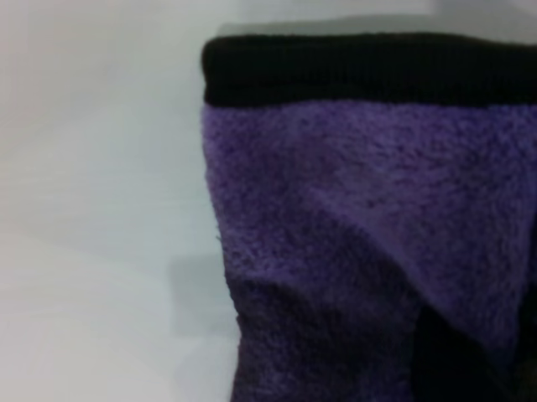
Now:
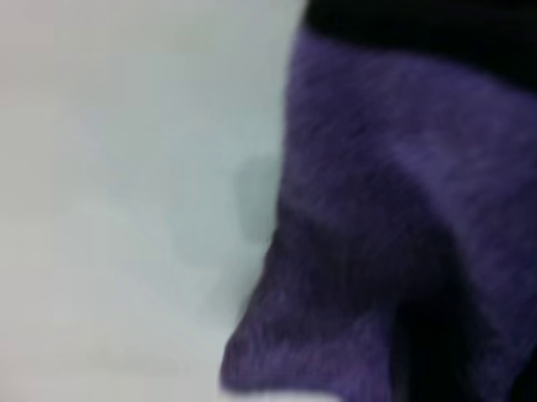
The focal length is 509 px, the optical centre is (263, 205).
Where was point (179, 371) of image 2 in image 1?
out of view
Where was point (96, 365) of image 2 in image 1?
out of view
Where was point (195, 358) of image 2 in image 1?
out of view
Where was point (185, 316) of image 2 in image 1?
out of view
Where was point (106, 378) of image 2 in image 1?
out of view
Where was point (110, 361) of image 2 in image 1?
out of view
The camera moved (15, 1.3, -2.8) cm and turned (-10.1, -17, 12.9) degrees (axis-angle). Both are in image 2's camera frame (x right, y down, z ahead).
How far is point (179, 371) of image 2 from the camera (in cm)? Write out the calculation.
Match in image 1: out of view, so can't triangulate
Depth by eye: about 18.8 cm
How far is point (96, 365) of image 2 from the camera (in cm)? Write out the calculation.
Match in image 1: out of view, so can't triangulate
Depth by eye: about 19.5 cm
